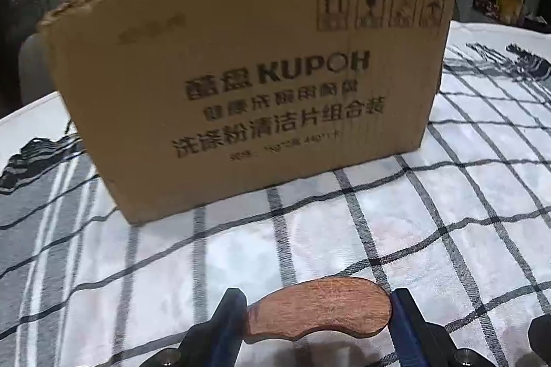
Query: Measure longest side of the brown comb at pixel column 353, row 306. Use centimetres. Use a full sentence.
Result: The length of the brown comb at pixel column 353, row 306 is about 5.3 centimetres.
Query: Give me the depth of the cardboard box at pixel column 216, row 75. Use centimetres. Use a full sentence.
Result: The cardboard box at pixel column 216, row 75 has a depth from the camera of 14.6 centimetres.
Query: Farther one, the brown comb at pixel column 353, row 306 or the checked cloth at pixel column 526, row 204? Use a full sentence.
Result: Of the two, the brown comb at pixel column 353, row 306 and the checked cloth at pixel column 526, row 204, the farther is the checked cloth.
